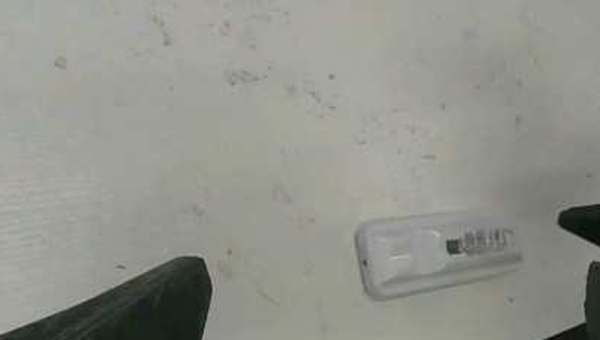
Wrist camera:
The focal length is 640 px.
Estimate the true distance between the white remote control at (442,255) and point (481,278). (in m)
0.048 m
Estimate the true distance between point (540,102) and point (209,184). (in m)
0.298 m
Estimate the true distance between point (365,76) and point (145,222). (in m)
0.185 m
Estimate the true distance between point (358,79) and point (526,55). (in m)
0.177 m
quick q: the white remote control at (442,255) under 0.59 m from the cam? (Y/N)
Y
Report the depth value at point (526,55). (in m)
0.537 m
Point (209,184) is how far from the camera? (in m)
0.395 m
